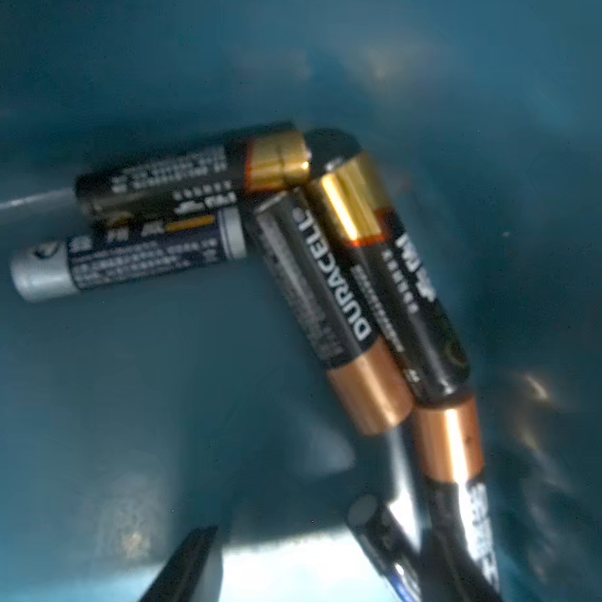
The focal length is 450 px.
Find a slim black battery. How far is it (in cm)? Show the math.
Pixel: (283, 227)
Endpoints: (268, 198), (393, 427)
Apparent size = √((393 - 268)² + (427 - 198)²) = 261 px
Actual size ≈ 5.1 cm
Depth = focal length · actual size / apparent size = 450 · 5.1 / 261 = 8.8 cm
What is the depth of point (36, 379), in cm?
9.3
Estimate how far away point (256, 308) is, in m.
0.096
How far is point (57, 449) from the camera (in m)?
0.095
